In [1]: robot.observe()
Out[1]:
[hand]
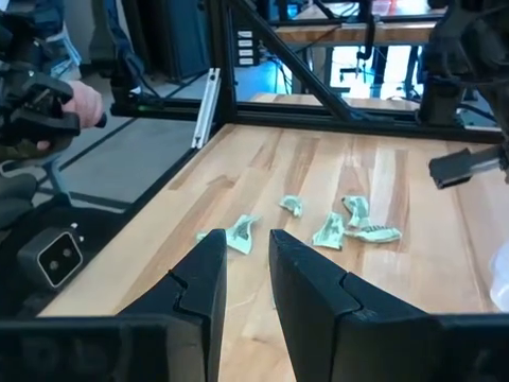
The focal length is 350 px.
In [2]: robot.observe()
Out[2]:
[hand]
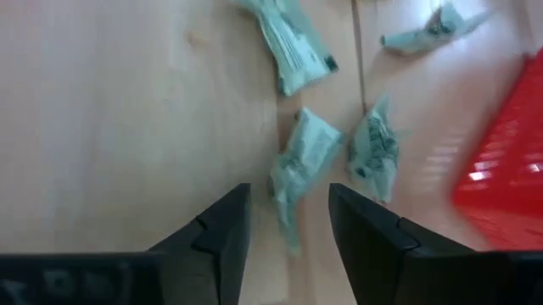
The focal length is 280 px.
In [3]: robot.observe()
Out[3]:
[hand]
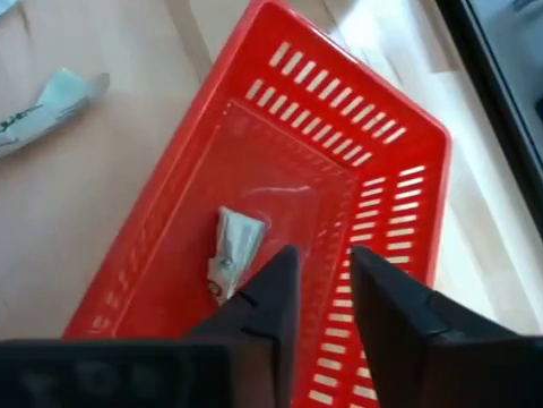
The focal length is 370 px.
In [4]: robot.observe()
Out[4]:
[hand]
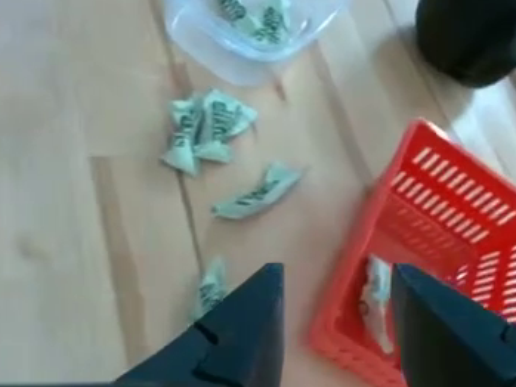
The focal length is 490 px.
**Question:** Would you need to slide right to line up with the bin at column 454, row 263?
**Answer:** Yes

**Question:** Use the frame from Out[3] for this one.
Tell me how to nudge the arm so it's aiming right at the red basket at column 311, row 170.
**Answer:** Left: 0.003 metres / up: 0.000 metres

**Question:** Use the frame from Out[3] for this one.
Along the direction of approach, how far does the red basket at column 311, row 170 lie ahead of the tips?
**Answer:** About 0.100 metres

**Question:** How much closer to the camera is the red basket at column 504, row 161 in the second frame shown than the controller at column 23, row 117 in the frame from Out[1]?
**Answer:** 0.239 metres

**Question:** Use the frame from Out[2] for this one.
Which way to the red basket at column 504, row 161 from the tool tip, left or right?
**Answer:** Right

